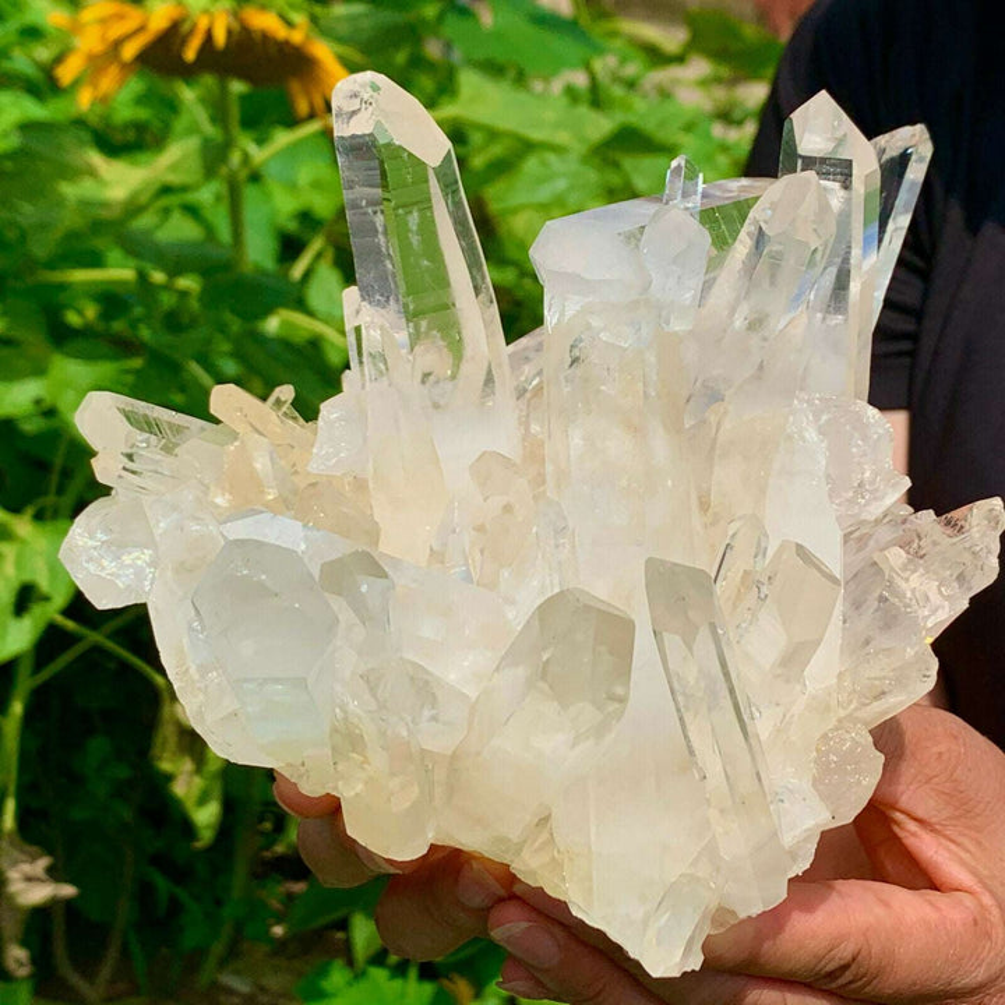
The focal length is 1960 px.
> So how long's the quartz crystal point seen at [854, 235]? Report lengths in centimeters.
approx. 6 cm
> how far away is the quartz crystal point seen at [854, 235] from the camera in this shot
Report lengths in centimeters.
approx. 36 cm
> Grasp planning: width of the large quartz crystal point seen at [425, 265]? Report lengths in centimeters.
approx. 2 cm
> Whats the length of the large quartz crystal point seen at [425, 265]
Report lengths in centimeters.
approx. 7 cm
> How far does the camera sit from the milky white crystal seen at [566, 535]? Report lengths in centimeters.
approx. 34 cm
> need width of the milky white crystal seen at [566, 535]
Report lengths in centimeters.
approx. 16 cm
